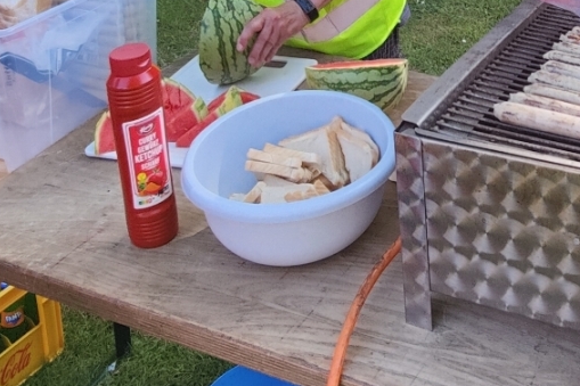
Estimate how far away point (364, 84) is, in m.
2.506
